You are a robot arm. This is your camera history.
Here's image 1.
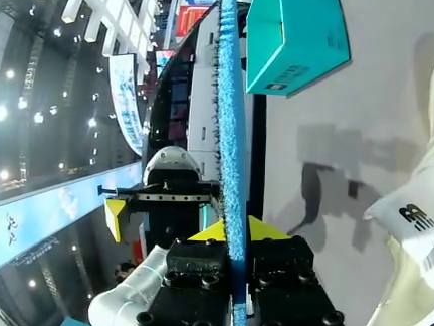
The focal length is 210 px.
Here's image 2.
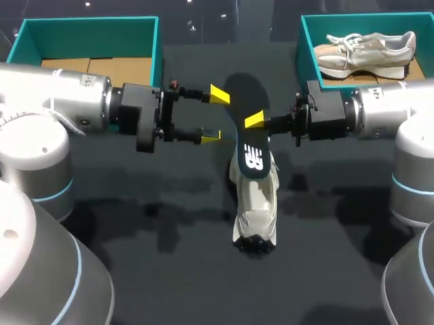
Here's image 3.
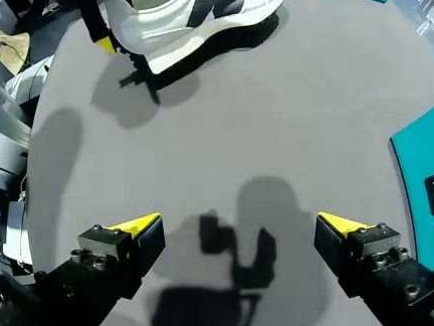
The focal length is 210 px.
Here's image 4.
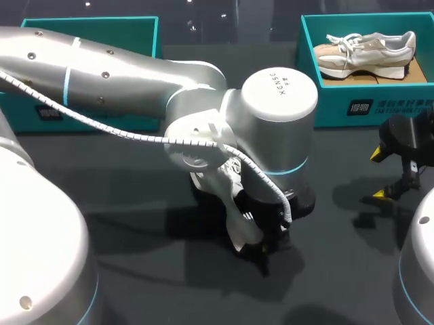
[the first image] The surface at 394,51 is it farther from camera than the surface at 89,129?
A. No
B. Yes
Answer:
A
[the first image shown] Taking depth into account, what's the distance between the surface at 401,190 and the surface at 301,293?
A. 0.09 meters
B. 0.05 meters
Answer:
A
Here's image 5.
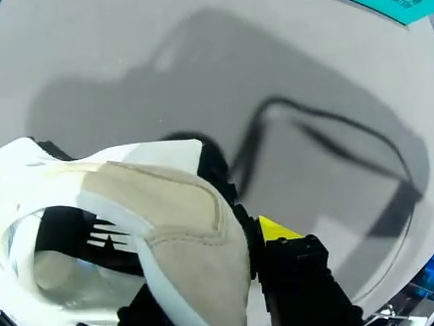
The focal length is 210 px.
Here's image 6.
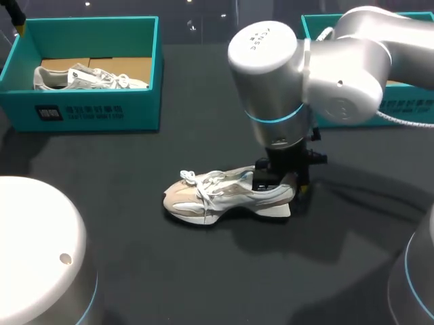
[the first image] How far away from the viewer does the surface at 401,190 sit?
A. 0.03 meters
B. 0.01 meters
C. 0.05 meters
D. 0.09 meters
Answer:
D
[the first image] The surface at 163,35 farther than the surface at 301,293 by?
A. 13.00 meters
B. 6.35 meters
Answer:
B
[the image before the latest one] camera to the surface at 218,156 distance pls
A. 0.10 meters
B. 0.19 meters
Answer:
B
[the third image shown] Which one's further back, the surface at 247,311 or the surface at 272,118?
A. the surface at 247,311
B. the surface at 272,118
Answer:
B
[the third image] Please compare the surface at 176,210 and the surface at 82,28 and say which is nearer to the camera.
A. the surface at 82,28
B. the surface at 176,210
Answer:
B
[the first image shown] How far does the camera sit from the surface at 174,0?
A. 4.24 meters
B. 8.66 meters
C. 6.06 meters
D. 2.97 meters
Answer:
C
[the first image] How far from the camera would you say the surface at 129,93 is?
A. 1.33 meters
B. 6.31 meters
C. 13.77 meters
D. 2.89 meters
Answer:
B
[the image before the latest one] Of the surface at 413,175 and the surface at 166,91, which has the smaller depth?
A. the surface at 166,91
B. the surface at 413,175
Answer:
A
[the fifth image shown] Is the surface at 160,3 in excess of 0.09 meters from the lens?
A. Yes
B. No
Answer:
A
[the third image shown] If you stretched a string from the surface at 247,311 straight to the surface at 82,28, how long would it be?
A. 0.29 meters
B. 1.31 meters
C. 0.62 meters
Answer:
C
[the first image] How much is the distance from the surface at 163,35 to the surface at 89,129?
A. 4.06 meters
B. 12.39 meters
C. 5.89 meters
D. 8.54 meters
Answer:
A
